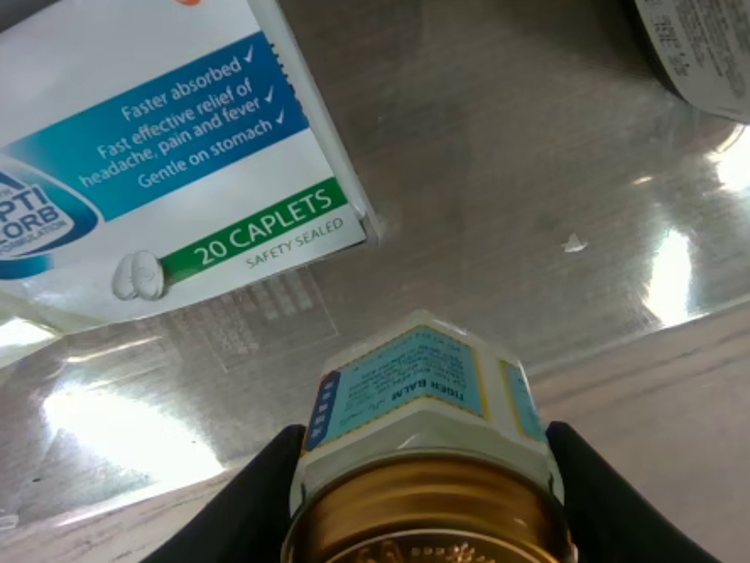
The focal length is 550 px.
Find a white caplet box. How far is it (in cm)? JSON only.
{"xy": [147, 142], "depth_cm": 7.5}
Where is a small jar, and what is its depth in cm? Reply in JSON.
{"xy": [419, 398], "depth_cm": 7.9}
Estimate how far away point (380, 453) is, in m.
0.07
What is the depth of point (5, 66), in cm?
7.0
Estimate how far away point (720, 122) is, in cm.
12.7
